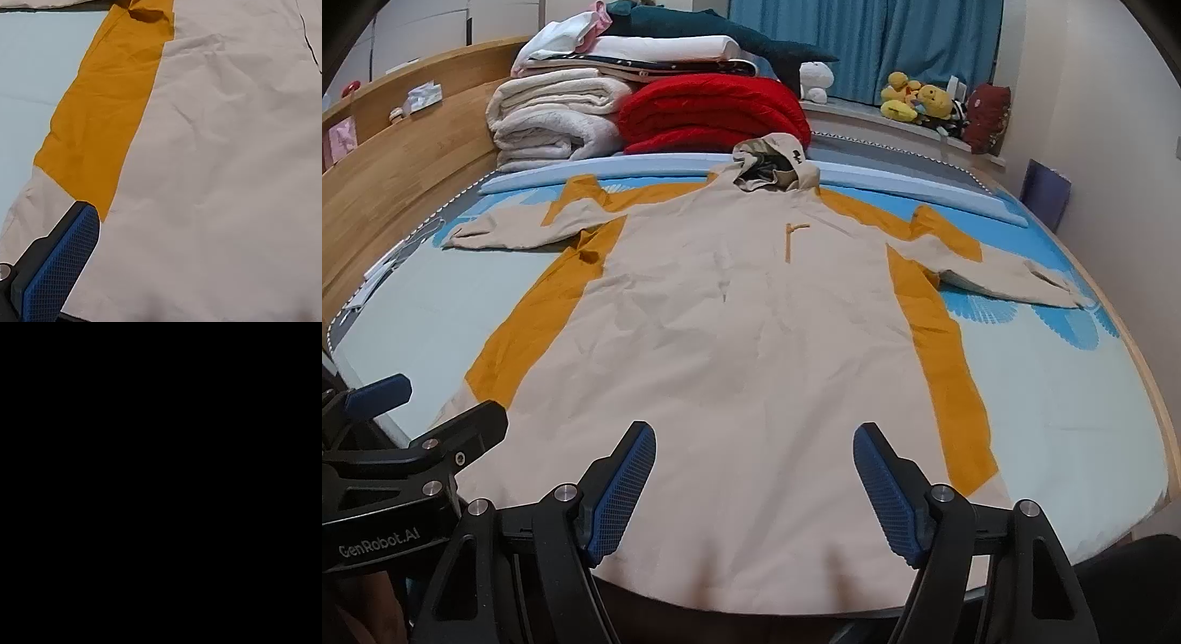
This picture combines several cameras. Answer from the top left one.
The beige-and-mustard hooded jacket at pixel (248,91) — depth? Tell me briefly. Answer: Depth: 328 mm.
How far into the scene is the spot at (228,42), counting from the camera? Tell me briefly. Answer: Maybe 365 mm.
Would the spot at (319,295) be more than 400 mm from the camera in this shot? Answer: no
